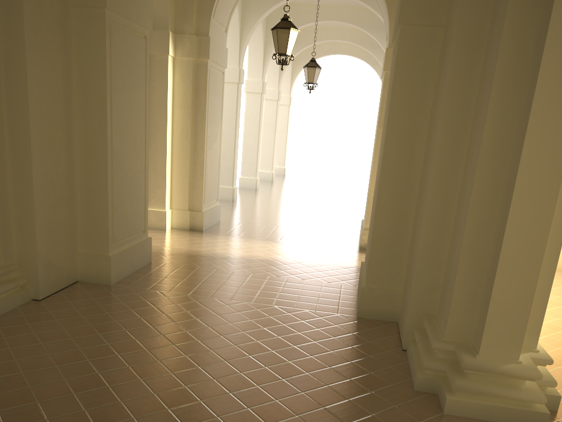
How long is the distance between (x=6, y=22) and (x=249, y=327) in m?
4.33

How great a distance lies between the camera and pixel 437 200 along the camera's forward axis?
556cm

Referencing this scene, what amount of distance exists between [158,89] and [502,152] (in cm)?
803

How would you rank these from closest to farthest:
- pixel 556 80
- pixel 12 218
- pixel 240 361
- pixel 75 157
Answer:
1. pixel 556 80
2. pixel 240 361
3. pixel 12 218
4. pixel 75 157

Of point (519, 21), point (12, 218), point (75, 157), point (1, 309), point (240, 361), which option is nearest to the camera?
point (519, 21)

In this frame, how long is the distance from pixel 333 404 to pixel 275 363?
934mm

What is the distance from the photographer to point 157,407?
4.15 m

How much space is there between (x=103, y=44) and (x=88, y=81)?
1.64 ft

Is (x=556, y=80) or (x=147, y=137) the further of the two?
(x=147, y=137)

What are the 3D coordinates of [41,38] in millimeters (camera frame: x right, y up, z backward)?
(-2761, 1958, -6305)

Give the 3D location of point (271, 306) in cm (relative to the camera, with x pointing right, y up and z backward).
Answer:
(-12, -130, -698)

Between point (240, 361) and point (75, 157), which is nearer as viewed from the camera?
point (240, 361)

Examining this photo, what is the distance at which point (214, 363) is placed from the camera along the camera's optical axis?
5.08 m

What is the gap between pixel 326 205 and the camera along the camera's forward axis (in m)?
17.9

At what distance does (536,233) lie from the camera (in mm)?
4392

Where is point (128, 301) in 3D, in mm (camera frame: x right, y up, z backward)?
(-2005, -1184, -6693)

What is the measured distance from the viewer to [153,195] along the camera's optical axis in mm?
11406

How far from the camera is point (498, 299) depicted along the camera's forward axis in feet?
14.8

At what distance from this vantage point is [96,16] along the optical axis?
6.87 metres

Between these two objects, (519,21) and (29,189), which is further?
(29,189)

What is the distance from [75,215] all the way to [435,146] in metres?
4.80

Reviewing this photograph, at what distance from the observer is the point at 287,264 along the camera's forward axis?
9.32m

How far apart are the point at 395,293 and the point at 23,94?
504 cm
